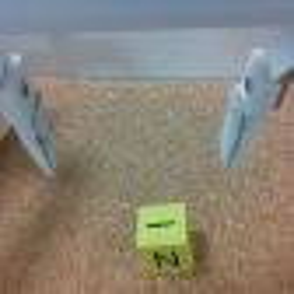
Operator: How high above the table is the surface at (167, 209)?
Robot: 36 mm
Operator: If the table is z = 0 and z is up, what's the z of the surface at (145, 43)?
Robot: 37 mm
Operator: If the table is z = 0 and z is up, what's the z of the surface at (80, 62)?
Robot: 16 mm
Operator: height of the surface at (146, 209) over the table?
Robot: 37 mm
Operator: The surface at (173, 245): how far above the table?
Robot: 33 mm
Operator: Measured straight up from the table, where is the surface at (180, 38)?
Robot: 39 mm
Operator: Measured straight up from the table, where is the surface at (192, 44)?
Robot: 32 mm
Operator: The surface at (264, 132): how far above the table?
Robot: 0 mm
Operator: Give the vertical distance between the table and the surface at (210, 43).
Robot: 32 mm
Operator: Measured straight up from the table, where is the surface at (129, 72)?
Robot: 0 mm
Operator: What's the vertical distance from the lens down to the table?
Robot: 243 mm
